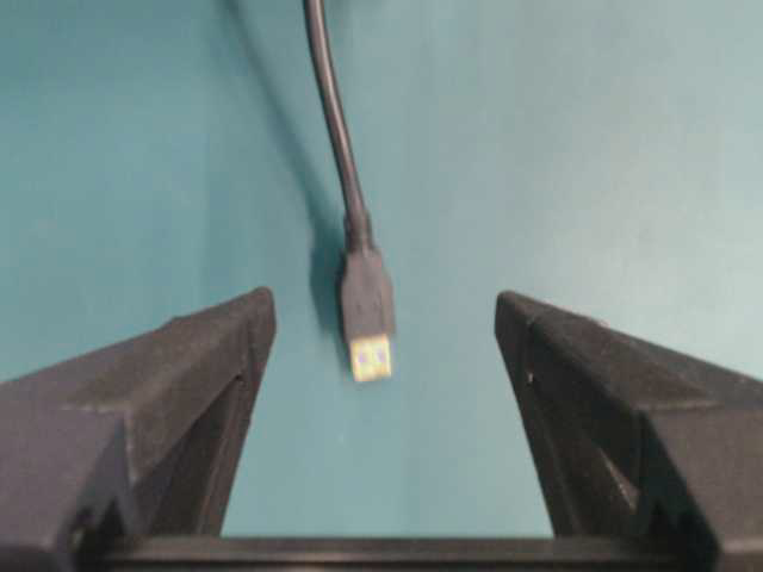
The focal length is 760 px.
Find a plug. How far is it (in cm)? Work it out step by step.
Pixel: (366, 285)
Edges: (362, 244), (373, 379)
Span in pixels = sqrt((373 - 362)^2 + (379 - 244)^2) = 135 px
True span: about 4.3 cm
Depth = focal length * true span / span in pixels = 760 * 4.3 / 135 = 24.2 cm
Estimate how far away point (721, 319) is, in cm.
26.8
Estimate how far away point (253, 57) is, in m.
0.22
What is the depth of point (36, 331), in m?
0.22
